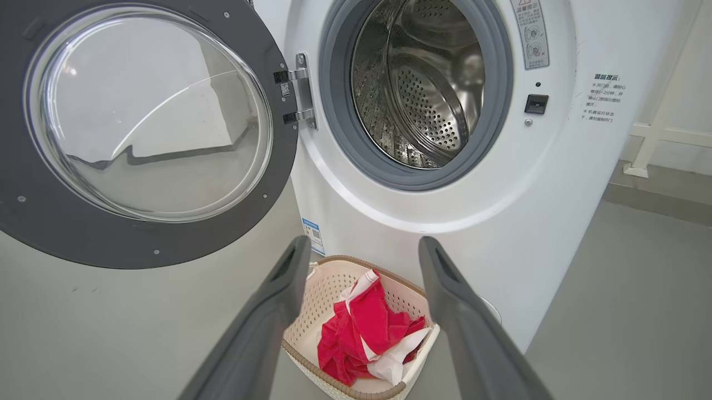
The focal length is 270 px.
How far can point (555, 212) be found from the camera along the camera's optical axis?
13.71 inches

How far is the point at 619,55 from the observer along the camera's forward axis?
244 millimetres

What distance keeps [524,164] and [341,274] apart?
1.373ft

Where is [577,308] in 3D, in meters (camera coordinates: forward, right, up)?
(0.606, 0.510, -0.196)

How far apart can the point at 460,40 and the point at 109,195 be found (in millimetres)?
729

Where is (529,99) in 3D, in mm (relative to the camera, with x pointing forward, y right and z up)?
(321, 211, 149)

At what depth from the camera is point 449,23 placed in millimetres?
600

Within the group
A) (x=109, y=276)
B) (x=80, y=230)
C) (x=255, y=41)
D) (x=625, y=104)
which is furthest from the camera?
(x=109, y=276)

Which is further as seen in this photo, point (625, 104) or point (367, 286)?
point (367, 286)

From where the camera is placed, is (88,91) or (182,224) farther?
(182,224)

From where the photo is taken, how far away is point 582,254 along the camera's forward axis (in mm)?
735

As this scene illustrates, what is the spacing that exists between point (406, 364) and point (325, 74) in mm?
532

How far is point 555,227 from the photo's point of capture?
1.171ft

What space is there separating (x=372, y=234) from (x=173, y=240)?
37.1 centimetres

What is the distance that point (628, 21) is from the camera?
229mm

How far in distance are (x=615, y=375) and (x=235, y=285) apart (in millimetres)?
883

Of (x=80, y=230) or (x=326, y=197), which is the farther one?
(x=326, y=197)

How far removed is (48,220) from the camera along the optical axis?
328mm

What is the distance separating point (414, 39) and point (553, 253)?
0.621 metres

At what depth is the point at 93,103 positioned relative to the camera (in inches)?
12.74

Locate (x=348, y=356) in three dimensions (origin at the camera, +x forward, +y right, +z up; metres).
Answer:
(0.487, -0.010, -0.240)

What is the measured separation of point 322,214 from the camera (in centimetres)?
68.5

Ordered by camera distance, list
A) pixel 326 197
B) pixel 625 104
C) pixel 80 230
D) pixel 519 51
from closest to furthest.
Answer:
pixel 625 104, pixel 519 51, pixel 80 230, pixel 326 197
